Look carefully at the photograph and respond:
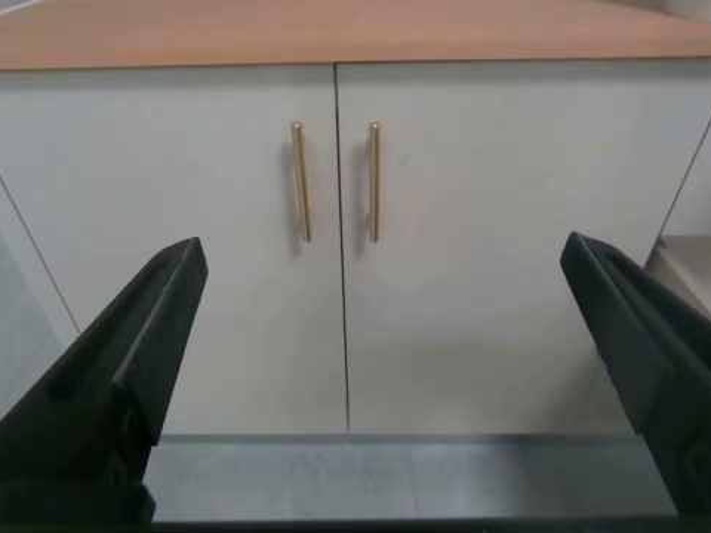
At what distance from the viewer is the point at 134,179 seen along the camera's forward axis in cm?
50.8

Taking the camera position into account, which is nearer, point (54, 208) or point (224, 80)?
point (224, 80)

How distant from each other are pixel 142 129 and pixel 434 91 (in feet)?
0.928

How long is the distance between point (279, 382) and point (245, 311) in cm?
15.6

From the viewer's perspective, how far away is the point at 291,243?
56.5cm

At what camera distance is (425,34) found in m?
0.443

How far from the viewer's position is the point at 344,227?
0.550m

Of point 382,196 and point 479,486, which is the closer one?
point 382,196

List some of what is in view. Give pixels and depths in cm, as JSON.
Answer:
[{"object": "cabinet doors", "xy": [514, 222], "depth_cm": 54.9}]

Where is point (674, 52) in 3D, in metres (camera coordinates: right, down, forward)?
(0.279, -0.187, 0.426)

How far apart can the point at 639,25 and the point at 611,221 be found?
198mm

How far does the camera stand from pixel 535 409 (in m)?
0.778

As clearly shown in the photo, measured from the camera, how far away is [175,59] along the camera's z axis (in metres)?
0.426

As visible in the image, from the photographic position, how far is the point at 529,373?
2.366ft

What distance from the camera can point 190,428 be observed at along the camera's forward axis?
80.2cm

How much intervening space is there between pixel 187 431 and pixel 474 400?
0.476m

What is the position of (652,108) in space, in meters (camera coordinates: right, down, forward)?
(0.284, -0.151, 0.466)
